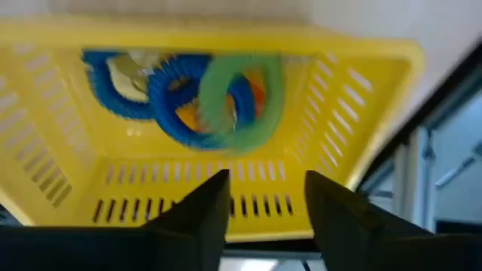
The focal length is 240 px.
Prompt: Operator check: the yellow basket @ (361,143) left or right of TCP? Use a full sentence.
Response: To line up with the yellow basket @ (361,143), the gripper must shift right.

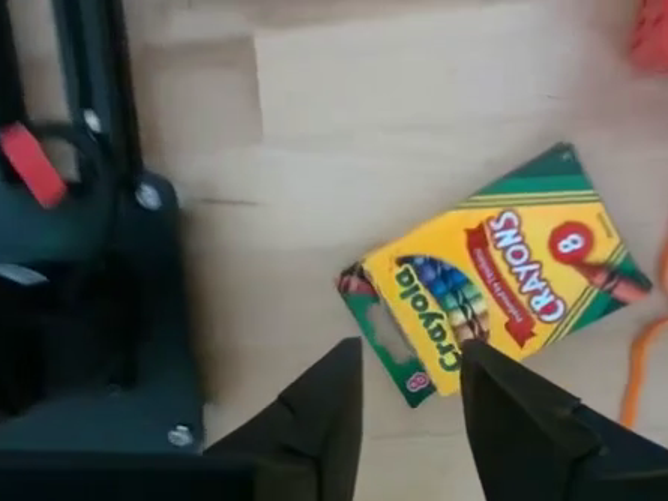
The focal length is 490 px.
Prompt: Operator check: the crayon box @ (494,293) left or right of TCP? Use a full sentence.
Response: To line up with the crayon box @ (494,293), the gripper must shift right.

